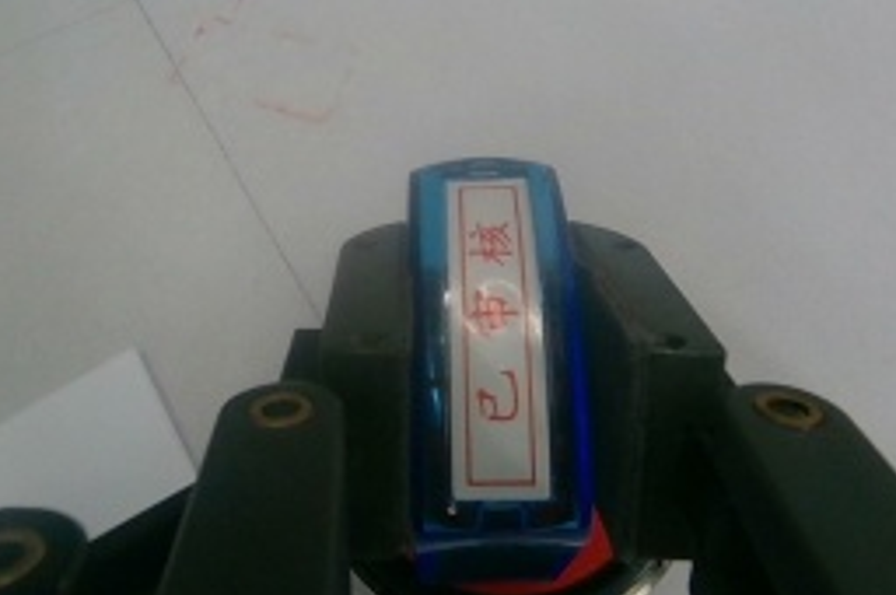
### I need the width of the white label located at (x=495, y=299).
0.4 inches

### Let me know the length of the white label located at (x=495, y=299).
1.5 inches

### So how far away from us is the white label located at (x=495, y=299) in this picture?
3.5 inches

